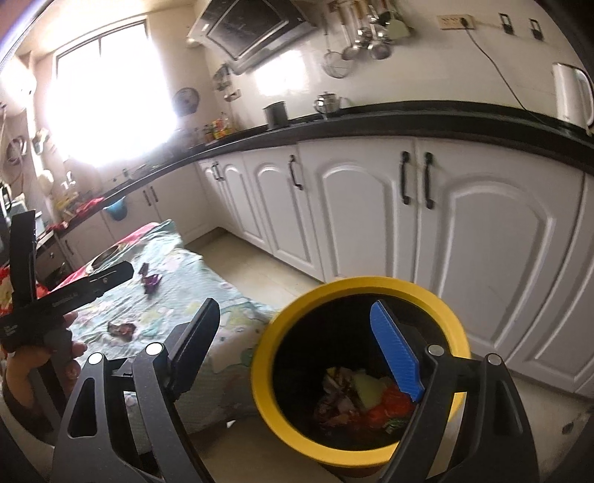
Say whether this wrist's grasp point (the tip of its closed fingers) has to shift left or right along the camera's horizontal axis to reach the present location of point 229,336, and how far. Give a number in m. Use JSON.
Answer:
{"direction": "left", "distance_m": 0.082}

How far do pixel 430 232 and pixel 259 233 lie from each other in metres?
0.967

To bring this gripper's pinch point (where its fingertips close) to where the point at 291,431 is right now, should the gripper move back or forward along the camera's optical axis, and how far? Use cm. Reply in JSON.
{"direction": "forward", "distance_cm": 4.7}

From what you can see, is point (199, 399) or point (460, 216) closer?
point (199, 399)

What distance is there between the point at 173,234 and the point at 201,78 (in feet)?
7.032

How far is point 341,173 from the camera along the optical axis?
0.615 metres

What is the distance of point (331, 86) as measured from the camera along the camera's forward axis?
3.379 feet

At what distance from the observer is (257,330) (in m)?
0.283

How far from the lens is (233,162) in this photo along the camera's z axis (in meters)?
1.101

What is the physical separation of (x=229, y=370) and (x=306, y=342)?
14.6 cm

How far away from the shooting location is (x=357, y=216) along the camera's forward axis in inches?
25.68

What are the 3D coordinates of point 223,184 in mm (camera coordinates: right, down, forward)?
(-452, -371, 1352)

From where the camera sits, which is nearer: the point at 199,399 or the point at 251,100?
the point at 199,399

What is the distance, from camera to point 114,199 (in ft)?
4.060

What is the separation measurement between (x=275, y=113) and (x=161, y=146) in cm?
136.0

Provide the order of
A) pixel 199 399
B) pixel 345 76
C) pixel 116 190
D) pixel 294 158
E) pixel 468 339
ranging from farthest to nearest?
pixel 116 190, pixel 345 76, pixel 294 158, pixel 468 339, pixel 199 399

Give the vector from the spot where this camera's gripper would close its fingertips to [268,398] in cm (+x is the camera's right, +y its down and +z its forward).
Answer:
(-3.2, 14.0, 8.6)

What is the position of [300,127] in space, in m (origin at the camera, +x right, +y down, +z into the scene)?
(0.016, -0.344, 0.614)

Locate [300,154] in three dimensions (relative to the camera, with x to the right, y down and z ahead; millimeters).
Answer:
(17, -289, 702)

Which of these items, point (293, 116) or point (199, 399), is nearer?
point (199, 399)

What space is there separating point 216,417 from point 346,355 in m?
0.268

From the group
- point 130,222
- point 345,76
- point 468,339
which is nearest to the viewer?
point 468,339

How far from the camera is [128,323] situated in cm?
28.4

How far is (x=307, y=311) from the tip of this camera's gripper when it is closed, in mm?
215

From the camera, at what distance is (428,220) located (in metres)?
0.470

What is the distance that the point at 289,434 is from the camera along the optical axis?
0.173 metres

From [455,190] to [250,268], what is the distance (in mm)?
1217
